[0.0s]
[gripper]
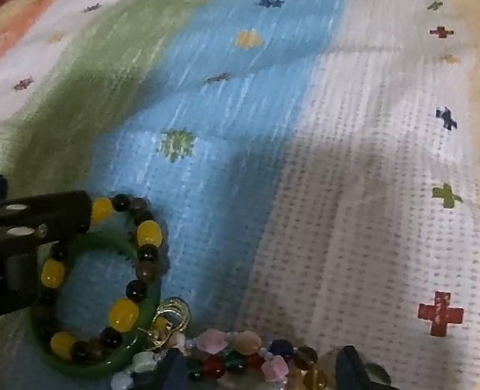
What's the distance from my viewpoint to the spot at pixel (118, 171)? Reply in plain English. The spot at pixel (118, 171) sits 0.20 meters from the camera.
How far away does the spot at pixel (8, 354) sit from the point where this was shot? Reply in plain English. Seen from the camera, the spot at pixel (8, 354) lies at a depth of 0.15 meters.
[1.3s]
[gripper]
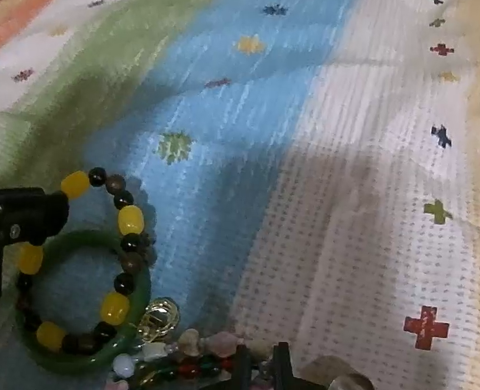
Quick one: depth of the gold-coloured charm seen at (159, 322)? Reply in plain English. The gold-coloured charm seen at (159, 322) appears at a camera distance of 0.15 meters.
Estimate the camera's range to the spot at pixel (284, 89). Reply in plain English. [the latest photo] Along the camera's viewing axis, the spot at pixel (284, 89) is 0.22 meters out.
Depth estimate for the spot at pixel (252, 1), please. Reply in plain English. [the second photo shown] Judging by eye, the spot at pixel (252, 1) is 0.30 meters from the camera.
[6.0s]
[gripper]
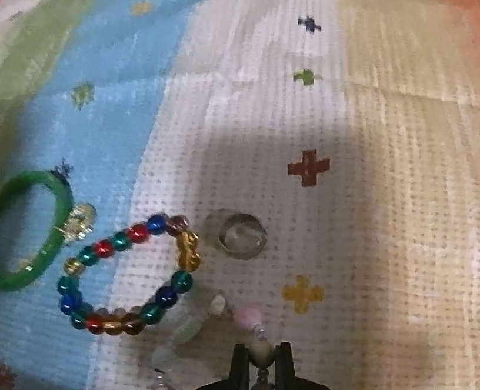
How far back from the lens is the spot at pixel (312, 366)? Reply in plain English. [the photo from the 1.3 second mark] Along the camera's viewing axis, the spot at pixel (312, 366) is 0.13 meters out.
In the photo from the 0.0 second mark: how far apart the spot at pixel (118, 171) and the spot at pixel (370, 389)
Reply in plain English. The Euclidean distance from the spot at pixel (118, 171) to the spot at pixel (370, 389) measures 0.17 meters.
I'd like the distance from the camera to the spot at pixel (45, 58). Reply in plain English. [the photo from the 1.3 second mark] The spot at pixel (45, 58) lies at roughly 0.28 meters from the camera.
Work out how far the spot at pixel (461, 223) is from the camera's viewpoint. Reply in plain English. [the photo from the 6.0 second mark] The spot at pixel (461, 223) is at a depth of 0.15 meters.
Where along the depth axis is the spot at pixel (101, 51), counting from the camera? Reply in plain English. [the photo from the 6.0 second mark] Relative to the camera, the spot at pixel (101, 51) sits at a depth of 0.25 meters.
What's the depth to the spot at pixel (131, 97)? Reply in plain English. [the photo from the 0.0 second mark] The distance between the lens and the spot at pixel (131, 97) is 0.23 meters.
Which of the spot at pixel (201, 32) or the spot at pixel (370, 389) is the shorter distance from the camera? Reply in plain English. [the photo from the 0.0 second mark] The spot at pixel (201, 32) and the spot at pixel (370, 389) differ in depth, and the closer of them is the spot at pixel (370, 389).
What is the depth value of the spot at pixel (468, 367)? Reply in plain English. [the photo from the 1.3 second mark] The picture puts the spot at pixel (468, 367) at a depth of 0.12 meters.
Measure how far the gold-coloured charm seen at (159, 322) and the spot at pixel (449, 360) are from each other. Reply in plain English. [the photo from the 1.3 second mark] The distance of the gold-coloured charm seen at (159, 322) from the spot at pixel (449, 360) is about 0.13 meters.
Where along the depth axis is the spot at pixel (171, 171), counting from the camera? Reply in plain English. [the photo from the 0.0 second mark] Looking through the camera, the spot at pixel (171, 171) is about 0.19 meters away.
